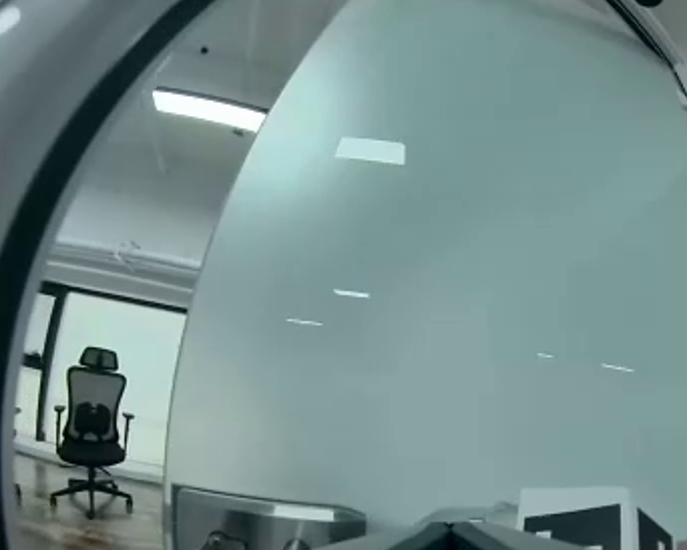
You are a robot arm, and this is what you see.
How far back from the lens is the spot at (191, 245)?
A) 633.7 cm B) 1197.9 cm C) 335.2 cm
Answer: C
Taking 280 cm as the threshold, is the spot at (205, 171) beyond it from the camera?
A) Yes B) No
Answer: A
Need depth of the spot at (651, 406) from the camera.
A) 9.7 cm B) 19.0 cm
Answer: B
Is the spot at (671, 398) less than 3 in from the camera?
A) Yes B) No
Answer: B
